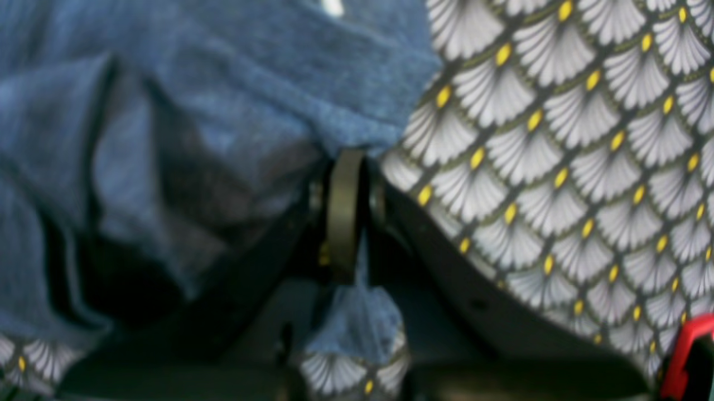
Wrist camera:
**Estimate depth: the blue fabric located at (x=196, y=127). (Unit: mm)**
About 105mm

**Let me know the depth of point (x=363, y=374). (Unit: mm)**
About 147mm

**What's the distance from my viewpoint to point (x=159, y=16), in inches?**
About 3.9in

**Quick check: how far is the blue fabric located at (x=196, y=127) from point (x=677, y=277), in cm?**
About 23.3cm

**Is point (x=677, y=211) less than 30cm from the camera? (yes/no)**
Yes

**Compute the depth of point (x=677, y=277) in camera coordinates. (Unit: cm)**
About 15.3cm

